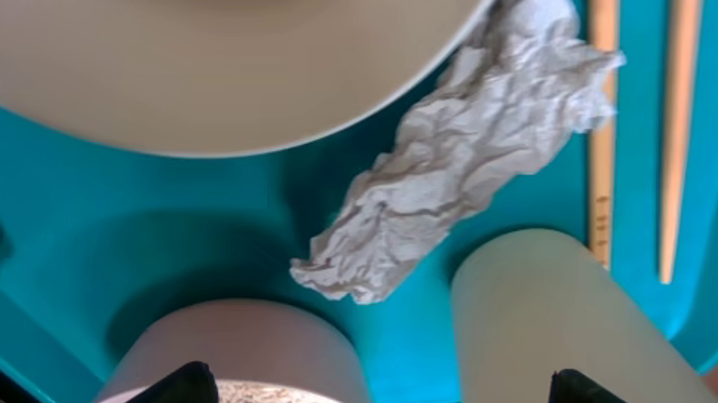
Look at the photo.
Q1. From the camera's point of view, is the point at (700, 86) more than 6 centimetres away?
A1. Yes

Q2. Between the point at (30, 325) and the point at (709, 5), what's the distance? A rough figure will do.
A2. ~26 centimetres

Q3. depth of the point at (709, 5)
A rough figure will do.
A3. ~13 centimetres

